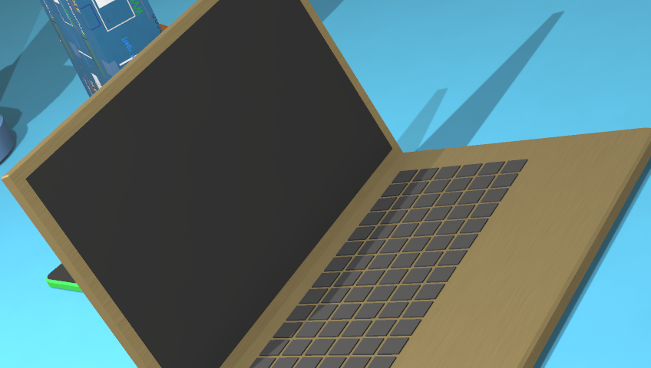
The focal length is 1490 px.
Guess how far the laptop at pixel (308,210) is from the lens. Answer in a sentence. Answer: Along the camera's viewing axis, the laptop at pixel (308,210) is 108.4 cm out.
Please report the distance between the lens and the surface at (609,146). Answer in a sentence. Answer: The depth of the surface at (609,146) is 105.5 cm.
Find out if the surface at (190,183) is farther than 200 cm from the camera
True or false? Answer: false
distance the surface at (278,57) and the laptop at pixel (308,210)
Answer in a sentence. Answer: Between the surface at (278,57) and the laptop at pixel (308,210), the distance is 11.6 cm.
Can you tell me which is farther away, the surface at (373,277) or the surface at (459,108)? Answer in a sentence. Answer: Of the surface at (373,277) and the surface at (459,108), the one with the larger depth is the surface at (459,108).
